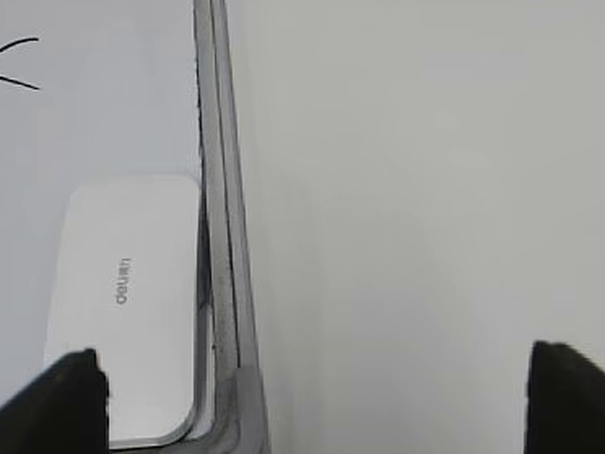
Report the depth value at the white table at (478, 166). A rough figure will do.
Approx. 442 mm.

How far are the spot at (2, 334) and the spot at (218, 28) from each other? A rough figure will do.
Approx. 238 mm.

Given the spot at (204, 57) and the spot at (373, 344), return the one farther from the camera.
The spot at (204, 57).

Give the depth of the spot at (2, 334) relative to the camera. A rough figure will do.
Approx. 375 mm.

